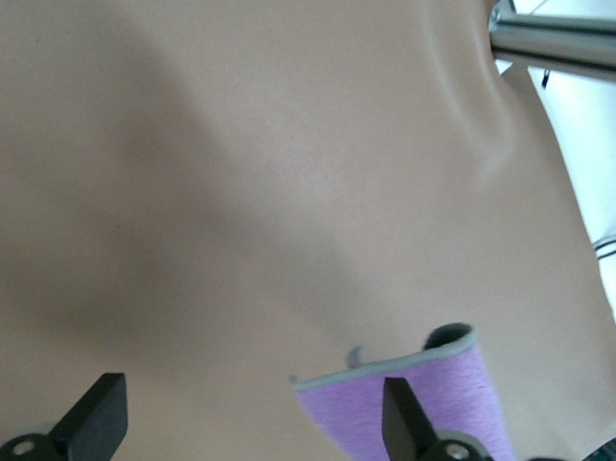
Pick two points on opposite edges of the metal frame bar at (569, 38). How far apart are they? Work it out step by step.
Physical size ≈ 5.3 cm
Opposite edges: (566, 71), (572, 17)
Size in the image = √((572 − 566)² + (71 − 17)²) = 54 px
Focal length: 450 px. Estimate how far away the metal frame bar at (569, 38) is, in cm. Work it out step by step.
Depth = focal length × physical size ÷ size in the image = 450 × 5.3 ÷ 54 = 44.2 cm
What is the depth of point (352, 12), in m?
0.456
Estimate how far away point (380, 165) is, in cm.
54.8
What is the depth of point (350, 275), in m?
0.612
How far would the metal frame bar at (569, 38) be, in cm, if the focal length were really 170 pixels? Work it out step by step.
Depth = focal length × physical size ÷ size in the image = 170 × 5.3 ÷ 54 = 16.7 cm
